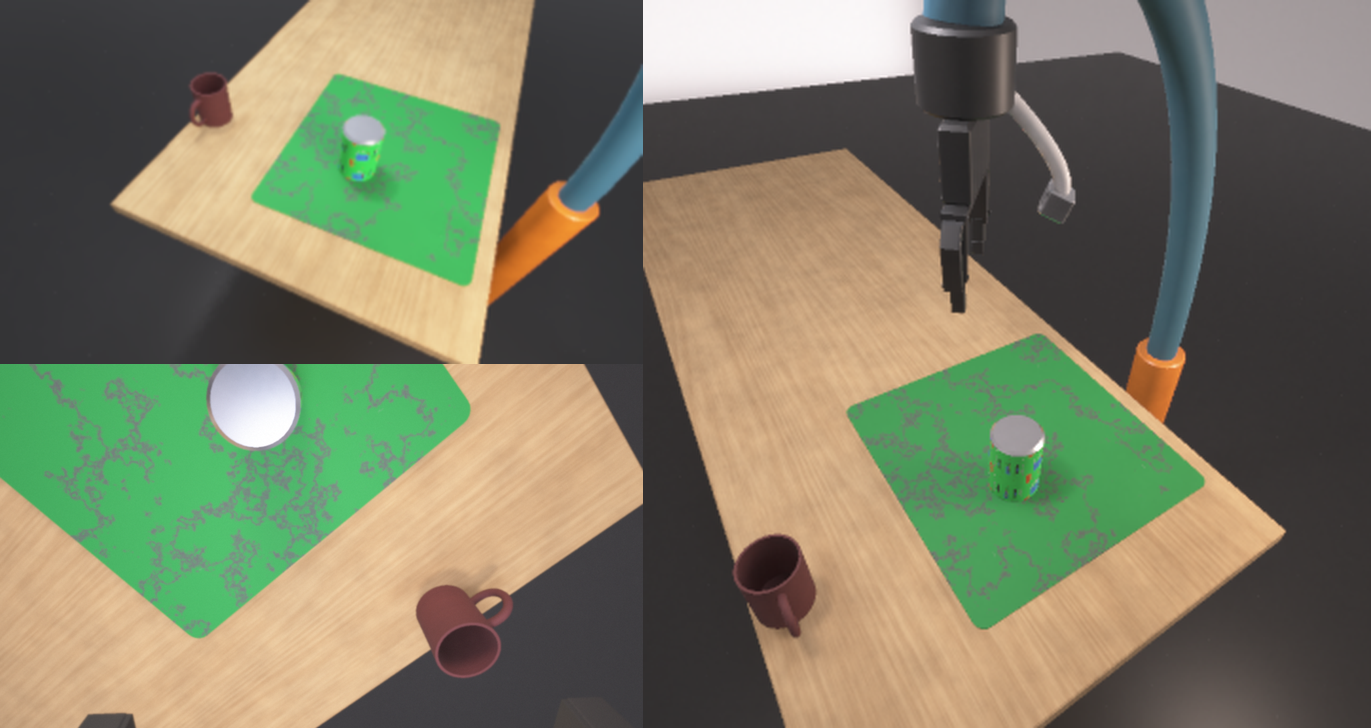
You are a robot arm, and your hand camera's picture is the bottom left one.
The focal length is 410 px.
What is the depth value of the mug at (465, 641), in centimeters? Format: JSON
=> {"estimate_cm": 49.9}
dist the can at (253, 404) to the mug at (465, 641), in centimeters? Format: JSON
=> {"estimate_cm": 37.2}
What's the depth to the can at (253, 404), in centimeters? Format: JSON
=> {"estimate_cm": 31.5}
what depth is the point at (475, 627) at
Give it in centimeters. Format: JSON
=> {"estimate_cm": 49.6}
